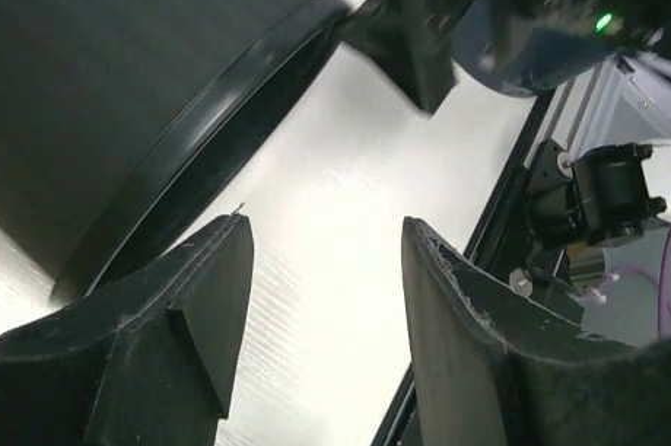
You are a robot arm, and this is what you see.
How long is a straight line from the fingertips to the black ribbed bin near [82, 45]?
15 centimeters.
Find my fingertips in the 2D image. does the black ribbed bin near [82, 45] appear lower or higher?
Higher.
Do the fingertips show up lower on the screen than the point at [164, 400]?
No.
